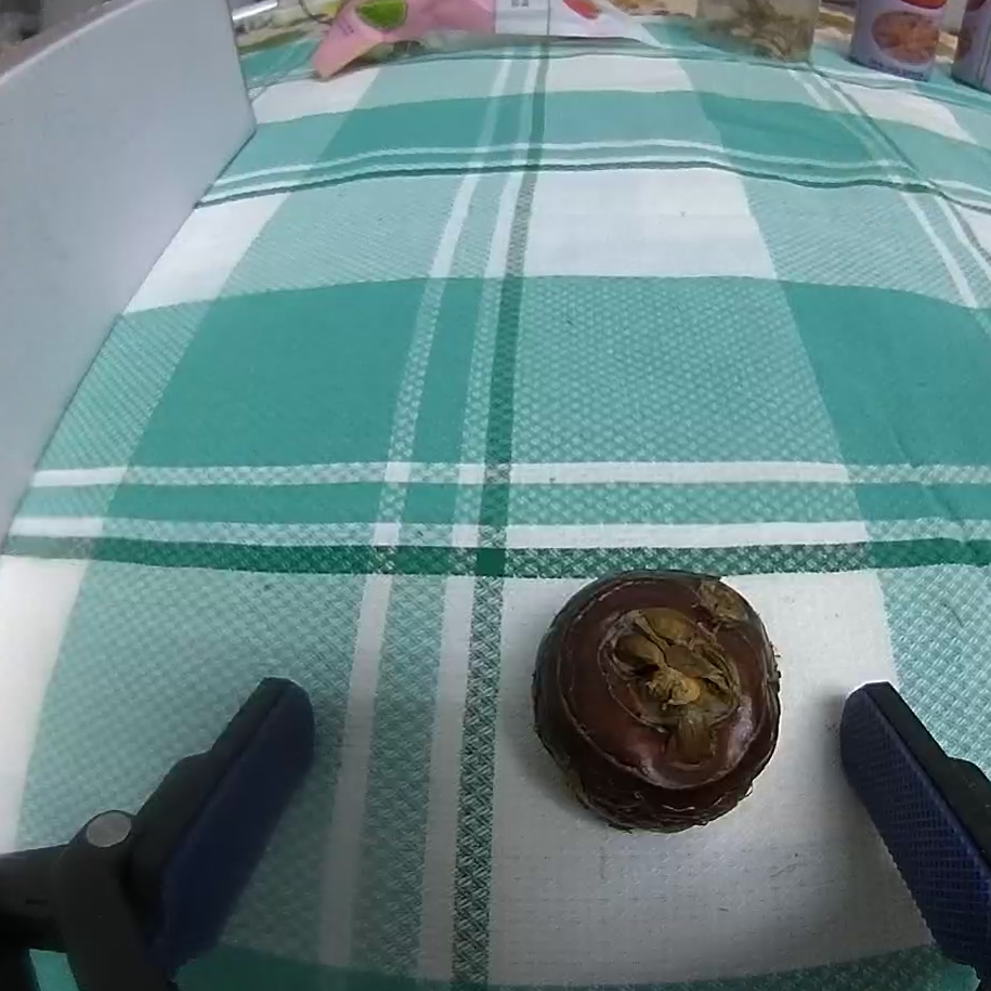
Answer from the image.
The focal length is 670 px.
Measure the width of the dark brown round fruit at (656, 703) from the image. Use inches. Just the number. 1.5
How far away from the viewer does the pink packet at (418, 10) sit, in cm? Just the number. 32.2
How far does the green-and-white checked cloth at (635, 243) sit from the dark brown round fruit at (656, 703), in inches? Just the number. 6.1
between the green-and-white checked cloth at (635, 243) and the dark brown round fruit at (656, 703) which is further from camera green-and-white checked cloth
